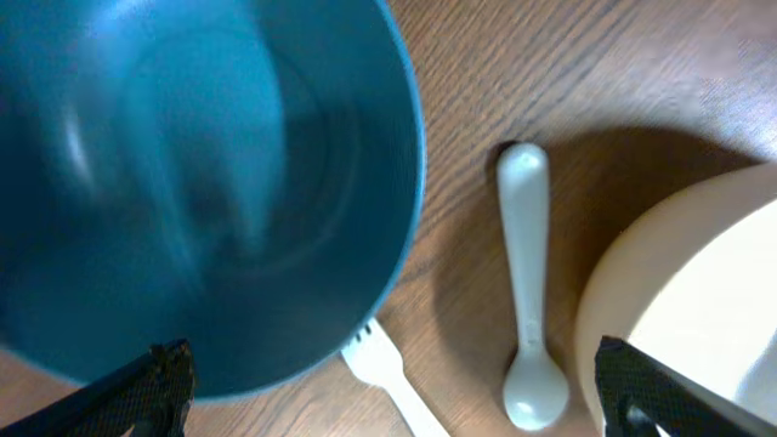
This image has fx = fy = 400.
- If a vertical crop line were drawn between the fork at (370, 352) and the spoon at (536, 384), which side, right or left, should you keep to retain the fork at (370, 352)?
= left
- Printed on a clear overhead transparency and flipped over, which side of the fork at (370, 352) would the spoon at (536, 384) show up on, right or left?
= left
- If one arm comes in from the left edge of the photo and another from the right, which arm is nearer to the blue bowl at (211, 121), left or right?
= left
